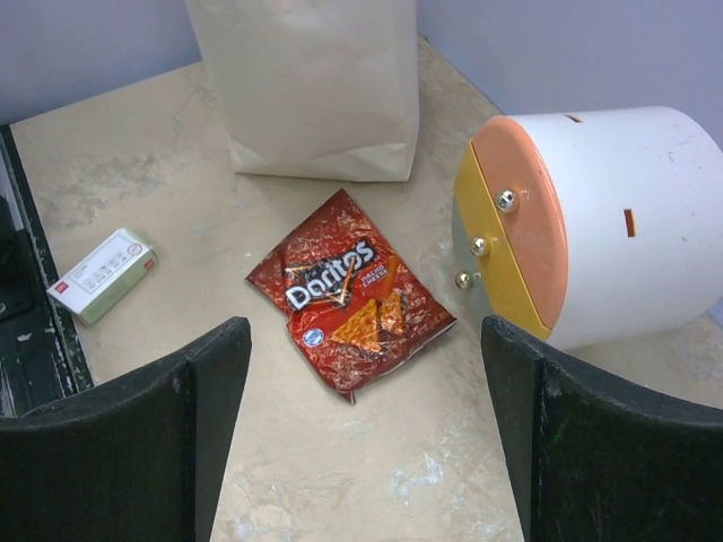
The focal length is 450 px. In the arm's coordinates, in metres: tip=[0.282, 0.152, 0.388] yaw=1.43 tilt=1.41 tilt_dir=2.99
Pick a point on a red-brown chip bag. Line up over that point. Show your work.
Red-brown chip bag: pixel (363, 315)
Going straight down, the gripper lands at: (358, 463)
Error right in the picture ~ 0.005 m
Error up in the picture ~ 0.163 m
Picture right, in the arm's axes = (cos(yaw), sin(yaw)) = (cos(1.43), sin(1.43)) = (0.140, 0.990)
Picture up, in the arm's axes = (-sin(yaw), cos(yaw)) = (-0.990, 0.140)
Move = error right * picture right + error up * picture up = 0.005 * (0.140, 0.990) + 0.163 * (-0.990, 0.140) = (-0.161, 0.028) m
Goal = tip + move = (0.282, 0.152) + (-0.161, 0.028) = (0.121, 0.180) m
Length of the move = sqrt((-0.161)**2 + 0.028**2) = 0.163 m
Lined up already (within 0.02 m)? 0.163 >= 0.02, so no
